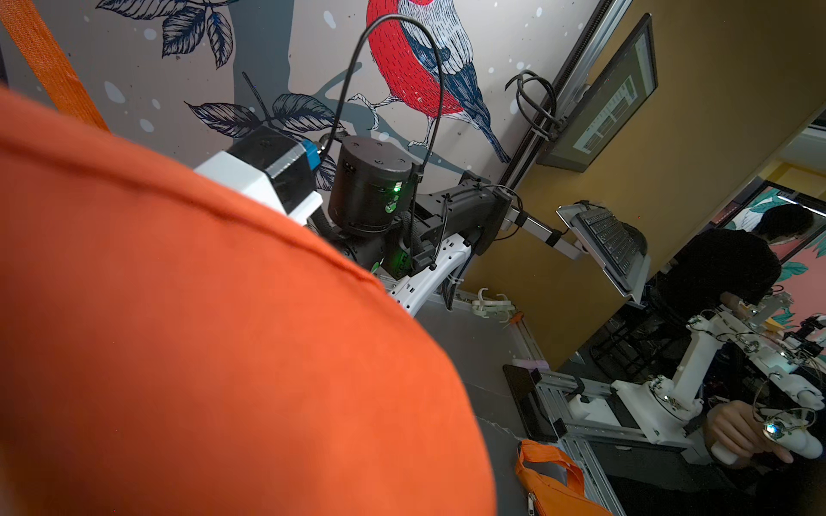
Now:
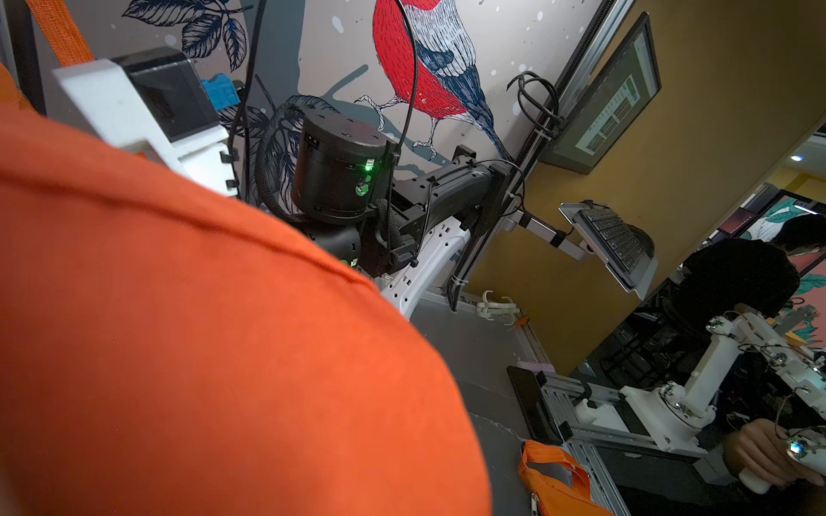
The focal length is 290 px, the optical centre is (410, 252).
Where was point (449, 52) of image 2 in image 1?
[446, 49]
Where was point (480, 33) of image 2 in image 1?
[476, 27]
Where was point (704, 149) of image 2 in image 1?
[698, 146]
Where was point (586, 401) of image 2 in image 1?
[579, 397]
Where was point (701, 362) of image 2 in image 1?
[686, 357]
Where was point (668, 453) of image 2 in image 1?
[657, 444]
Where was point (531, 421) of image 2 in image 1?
[527, 418]
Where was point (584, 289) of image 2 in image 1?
[577, 284]
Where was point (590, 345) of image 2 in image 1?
[581, 339]
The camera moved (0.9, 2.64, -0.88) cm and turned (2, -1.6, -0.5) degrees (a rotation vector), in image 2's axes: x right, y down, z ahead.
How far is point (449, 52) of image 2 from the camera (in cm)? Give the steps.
In image 1: (446, 49)
Lens distortion: small, but non-square pixels can throw off triangulation
Depth by eye ≈ 55.4 cm
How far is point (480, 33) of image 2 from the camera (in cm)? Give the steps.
In image 1: (476, 27)
Lens distortion: small, but non-square pixels can throw off triangulation
Depth by eye ≈ 54.5 cm
